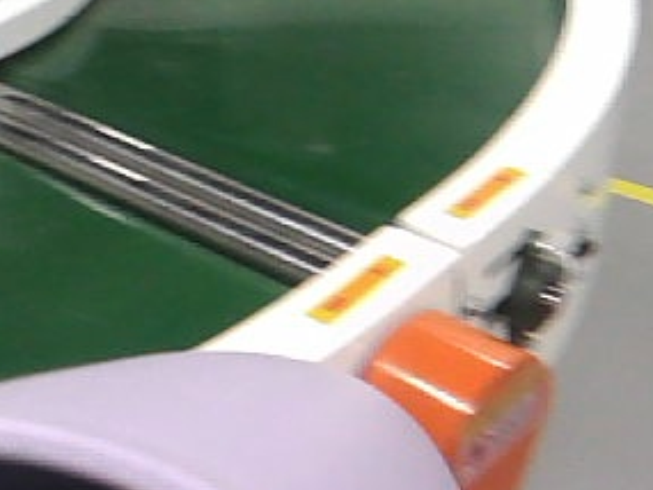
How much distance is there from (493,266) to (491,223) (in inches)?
1.26

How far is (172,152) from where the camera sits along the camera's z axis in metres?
0.954

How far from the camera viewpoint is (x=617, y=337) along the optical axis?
1.952 meters

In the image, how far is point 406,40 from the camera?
1113 millimetres

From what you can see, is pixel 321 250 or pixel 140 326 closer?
pixel 140 326

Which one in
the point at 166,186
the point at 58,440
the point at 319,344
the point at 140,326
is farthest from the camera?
the point at 166,186

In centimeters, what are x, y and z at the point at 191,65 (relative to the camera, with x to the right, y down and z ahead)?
(-12.2, -16.4, 108.5)

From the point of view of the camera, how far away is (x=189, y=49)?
1.113 meters

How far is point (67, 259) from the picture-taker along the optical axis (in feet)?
2.720

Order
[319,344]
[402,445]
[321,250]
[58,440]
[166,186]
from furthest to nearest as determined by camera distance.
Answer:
[166,186]
[321,250]
[319,344]
[402,445]
[58,440]

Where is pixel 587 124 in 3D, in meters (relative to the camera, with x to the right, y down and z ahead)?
(0.207, -0.097, 0.893)

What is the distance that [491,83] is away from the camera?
1027 mm

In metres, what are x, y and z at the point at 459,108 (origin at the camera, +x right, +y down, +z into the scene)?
(0.116, -0.120, 0.994)

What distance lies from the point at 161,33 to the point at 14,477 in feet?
3.397

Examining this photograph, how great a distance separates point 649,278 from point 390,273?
1.470m

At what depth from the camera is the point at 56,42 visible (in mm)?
1138

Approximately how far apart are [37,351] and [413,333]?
23.7 centimetres

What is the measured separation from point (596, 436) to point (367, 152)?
0.983 metres

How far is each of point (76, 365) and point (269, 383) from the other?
57.5 centimetres

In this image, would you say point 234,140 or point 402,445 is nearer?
point 402,445

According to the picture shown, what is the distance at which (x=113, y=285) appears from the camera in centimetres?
80.3

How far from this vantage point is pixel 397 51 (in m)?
1.095

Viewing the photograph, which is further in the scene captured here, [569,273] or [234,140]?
[234,140]
